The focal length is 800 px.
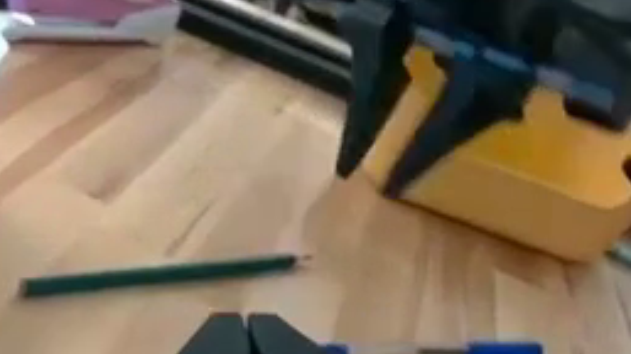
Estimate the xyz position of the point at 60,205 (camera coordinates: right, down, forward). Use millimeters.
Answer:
(-134, 15, 402)

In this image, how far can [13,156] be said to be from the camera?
42.7cm

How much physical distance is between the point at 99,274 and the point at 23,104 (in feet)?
0.573

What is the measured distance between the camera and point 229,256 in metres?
0.424

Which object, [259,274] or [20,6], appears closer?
[259,274]

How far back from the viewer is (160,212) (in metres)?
0.438

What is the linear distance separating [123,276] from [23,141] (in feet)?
0.424

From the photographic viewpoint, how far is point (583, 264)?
0.601 meters

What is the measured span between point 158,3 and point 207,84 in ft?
0.262

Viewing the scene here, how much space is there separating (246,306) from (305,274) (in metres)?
0.058

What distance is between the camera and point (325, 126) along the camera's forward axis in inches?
25.81

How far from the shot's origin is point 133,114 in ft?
1.761

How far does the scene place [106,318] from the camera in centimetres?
34.0

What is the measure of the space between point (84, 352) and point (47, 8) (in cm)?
33.8

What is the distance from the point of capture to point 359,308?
0.431 metres

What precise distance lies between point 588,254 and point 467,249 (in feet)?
0.294

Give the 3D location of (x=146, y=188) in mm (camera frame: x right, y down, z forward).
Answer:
(-99, 6, 454)

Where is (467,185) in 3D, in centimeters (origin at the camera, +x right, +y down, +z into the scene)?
(9.9, 0.7, 55.9)

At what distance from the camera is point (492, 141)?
2.159 ft
